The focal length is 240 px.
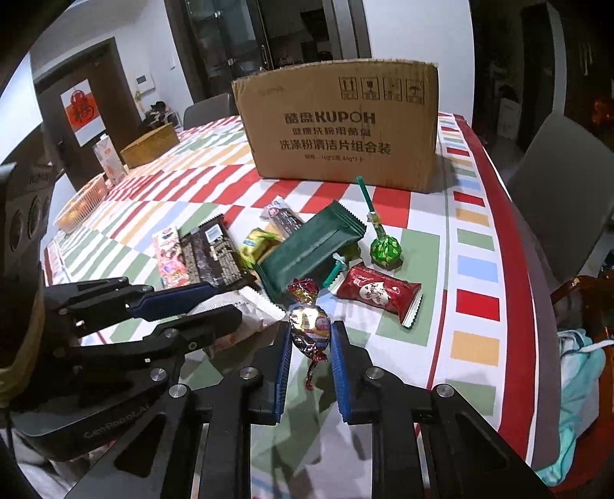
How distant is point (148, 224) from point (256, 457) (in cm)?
36.6

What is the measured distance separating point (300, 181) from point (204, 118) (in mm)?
945

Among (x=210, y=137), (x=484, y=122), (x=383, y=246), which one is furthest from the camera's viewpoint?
(x=484, y=122)

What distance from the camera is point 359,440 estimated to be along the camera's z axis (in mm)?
108

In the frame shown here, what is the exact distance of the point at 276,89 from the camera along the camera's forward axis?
0.21 meters

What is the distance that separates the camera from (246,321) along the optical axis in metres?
0.15

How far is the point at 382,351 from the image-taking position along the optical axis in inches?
5.73

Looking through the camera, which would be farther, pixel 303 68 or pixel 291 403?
pixel 303 68

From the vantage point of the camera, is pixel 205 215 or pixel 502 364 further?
pixel 205 215

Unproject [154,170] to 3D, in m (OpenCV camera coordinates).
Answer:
(-0.462, -0.278, 0.547)

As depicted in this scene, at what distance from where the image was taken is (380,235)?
0.17m

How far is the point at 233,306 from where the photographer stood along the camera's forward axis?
0.428ft

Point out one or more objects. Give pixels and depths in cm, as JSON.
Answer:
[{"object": "tabletop", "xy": [476, 269], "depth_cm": 17.0}, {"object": "shiny foil-wrapped candy", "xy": [312, 330], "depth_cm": 11.6}]

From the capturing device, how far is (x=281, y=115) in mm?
233

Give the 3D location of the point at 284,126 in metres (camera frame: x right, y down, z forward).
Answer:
(-0.031, -0.163, 0.243)

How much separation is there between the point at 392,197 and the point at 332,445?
24.3 centimetres

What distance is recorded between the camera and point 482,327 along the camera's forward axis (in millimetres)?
137

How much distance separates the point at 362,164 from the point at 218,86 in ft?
6.85
